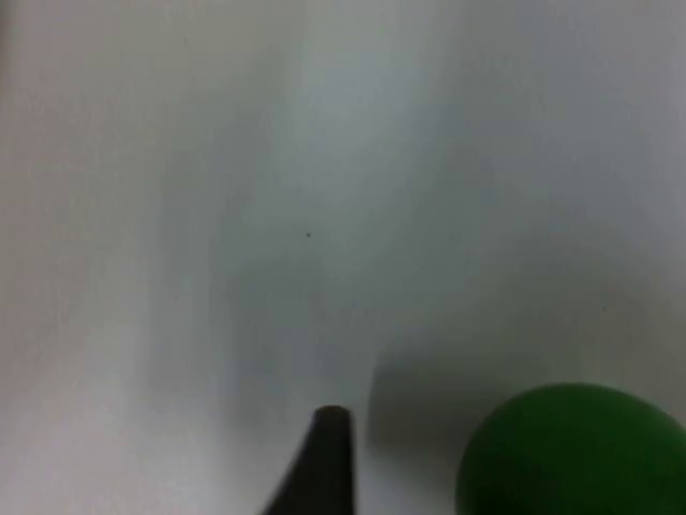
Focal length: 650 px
At what distance from the camera does the surface at <157, 24> appear in centimeters?
12.8 cm.
What distance separates the surface at <467, 165> from the camera in centimeters?
13.3 cm.
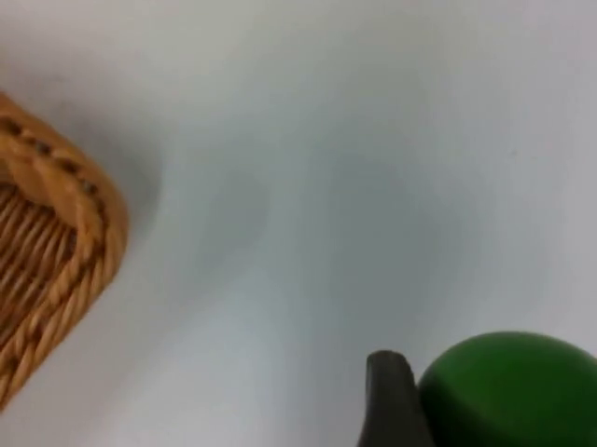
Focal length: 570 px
At what distance from the camera does the surface at <576, 173> appear in centimeters?
29.1 cm.
What distance separates the surface at <363, 128> from the camera in centimeters?
28.8 cm.
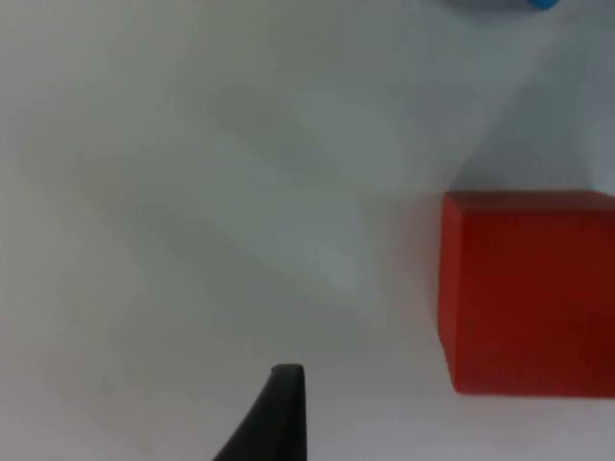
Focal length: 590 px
At what distance from the camera does the surface at <67, 201> appear in centimeters?
21.7 cm.
What distance separates the surface at <95, 116> from the camera in centimeters?
21.1 cm.
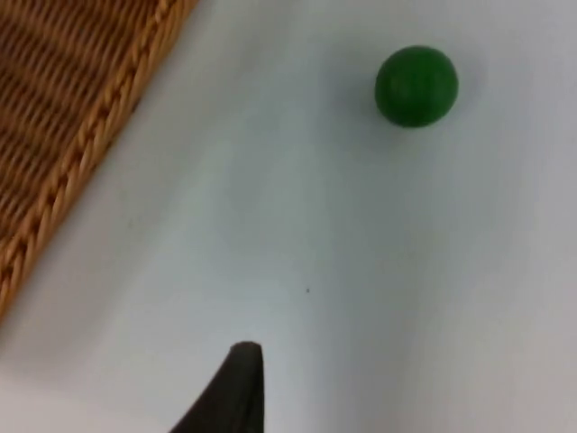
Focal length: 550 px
At what distance from the camera does the surface at <491, 368> appear in centimeters?
31.5 cm.
What distance separates the surface at <31, 410> from the camera in centimeters?
31.9 cm.
